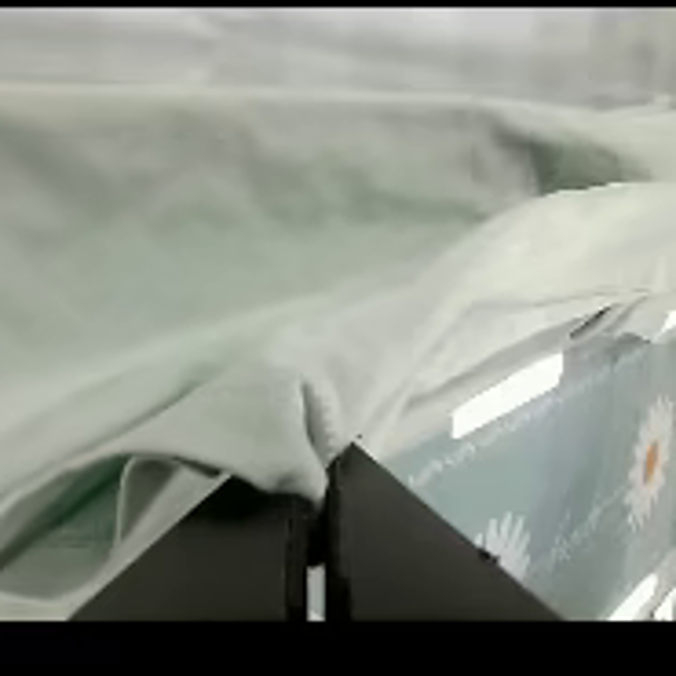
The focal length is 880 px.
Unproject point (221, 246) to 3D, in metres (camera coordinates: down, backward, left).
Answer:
(-0.030, -0.290, 0.039)

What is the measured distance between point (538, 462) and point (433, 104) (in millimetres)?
262

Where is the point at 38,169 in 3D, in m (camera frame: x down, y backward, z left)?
(-0.045, -0.232, 0.080)

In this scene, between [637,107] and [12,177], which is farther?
[637,107]

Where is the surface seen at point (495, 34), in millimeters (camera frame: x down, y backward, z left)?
(-145, -419, -75)

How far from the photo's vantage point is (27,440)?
9.37 inches

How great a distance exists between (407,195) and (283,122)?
85 mm

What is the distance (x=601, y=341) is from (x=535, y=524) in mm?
134

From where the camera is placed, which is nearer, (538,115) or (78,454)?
(78,454)

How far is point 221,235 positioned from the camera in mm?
289

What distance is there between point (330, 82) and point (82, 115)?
11.4cm

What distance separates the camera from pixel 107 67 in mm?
246

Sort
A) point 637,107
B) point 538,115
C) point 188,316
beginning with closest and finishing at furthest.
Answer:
point 188,316
point 538,115
point 637,107

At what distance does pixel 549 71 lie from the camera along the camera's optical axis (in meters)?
0.470

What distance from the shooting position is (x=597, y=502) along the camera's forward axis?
0.658m

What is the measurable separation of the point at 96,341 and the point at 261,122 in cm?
9.4

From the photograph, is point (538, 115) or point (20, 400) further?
point (538, 115)

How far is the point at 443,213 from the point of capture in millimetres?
399

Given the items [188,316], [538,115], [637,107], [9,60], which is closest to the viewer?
[9,60]

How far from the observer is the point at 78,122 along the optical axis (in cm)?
23.9

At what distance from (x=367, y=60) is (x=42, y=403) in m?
0.187

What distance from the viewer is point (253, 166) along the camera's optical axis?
0.972 ft

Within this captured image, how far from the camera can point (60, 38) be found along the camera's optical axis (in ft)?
0.769
